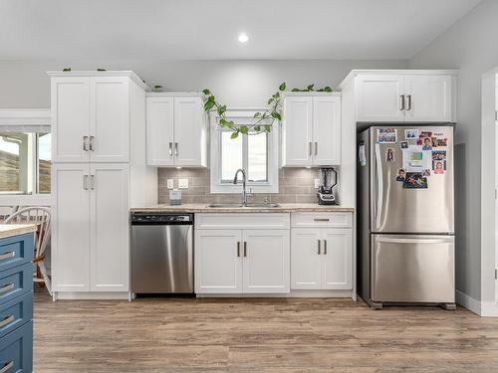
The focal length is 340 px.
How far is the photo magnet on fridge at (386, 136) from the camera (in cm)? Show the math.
Edge pixels: (376, 135), (397, 135)
True span ~ 19.0 cm
Apparent span = 397 - 376 = 21 px
Distance from the camera = focal length * true span / apparent span = 340 * 19.0 / 21 = 307.6 cm
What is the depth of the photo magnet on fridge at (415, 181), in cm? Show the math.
Edge pixels: (403, 181), (427, 182)
True span ~ 22.0 cm
Apparent span = sqrt((427 - 403)**2 + (182 - 181)**2) = 24 px
Distance from the camera = focal length * true span / apparent span = 340 * 22.0 / 24 = 311.7 cm
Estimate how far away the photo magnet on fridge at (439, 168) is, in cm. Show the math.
Edge pixels: (432, 169), (446, 169)
True span ~ 12.6 cm
Apparent span = 446 - 432 = 14 px
Distance from the camera = focal length * true span / apparent span = 340 * 12.6 / 14 = 306.0 cm
